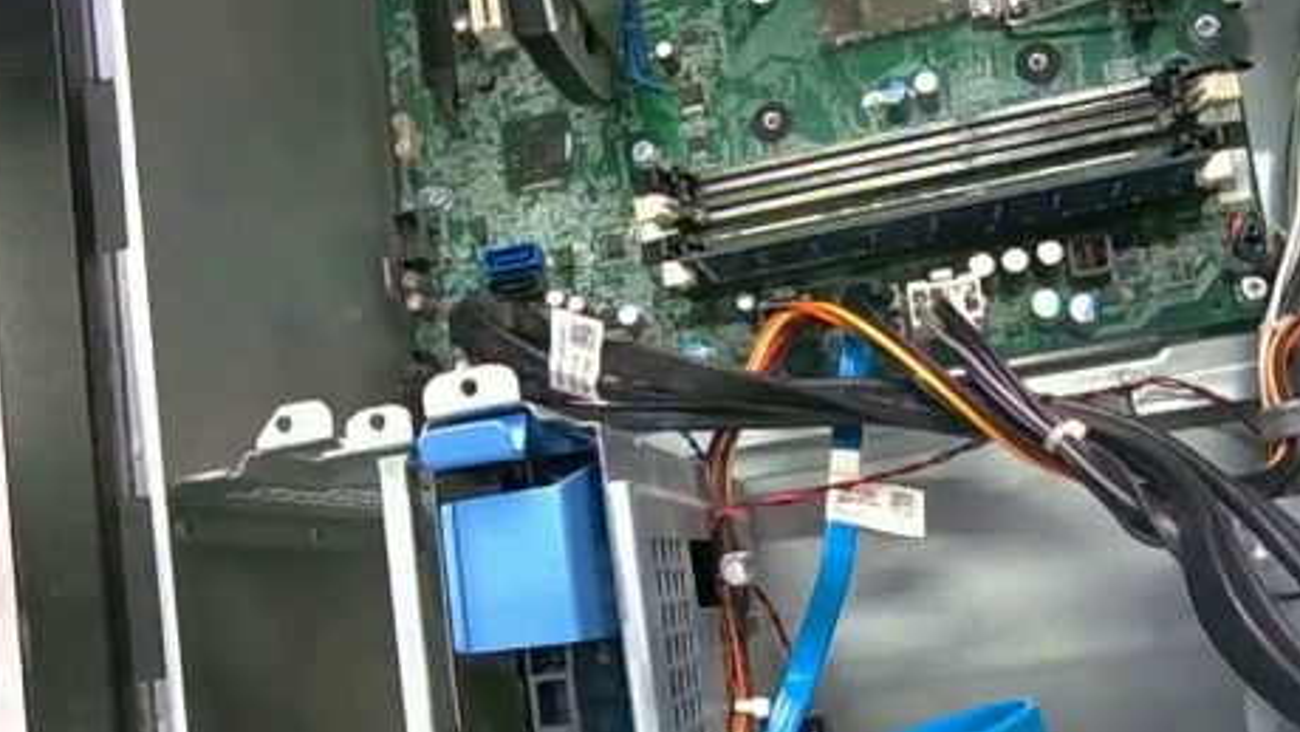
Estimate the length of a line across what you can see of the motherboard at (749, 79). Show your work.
True span ~ 24.7 cm
Edges: (392, 85), (1234, 72)
Span in pixels = sqrt((1234 - 392)**2 + (85 - 72)**2) = 842 px
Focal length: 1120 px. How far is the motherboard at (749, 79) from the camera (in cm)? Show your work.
Distance = focal length * true span / span in pixels = 1120 * 24.7 / 842 = 32.9 cm
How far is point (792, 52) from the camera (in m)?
0.33
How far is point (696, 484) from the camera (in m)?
0.27
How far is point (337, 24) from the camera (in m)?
0.33
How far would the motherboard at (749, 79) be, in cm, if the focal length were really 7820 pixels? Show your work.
Distance = focal length * true span / span in pixels = 7820 * 24.7 / 842 = 229.4 cm
